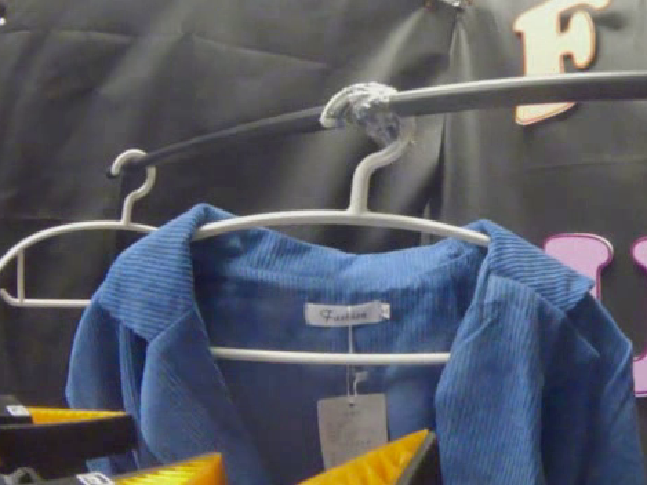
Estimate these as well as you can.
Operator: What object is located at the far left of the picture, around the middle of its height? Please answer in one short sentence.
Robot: It is an empty white clothes hanger.
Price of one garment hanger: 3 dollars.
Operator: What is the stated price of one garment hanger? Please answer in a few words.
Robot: 3 dollars
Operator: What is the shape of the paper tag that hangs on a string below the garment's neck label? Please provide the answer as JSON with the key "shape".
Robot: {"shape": "rectangular"}
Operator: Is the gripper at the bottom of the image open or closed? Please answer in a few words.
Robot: It is open.
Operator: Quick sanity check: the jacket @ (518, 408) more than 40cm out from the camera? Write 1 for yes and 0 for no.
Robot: 0
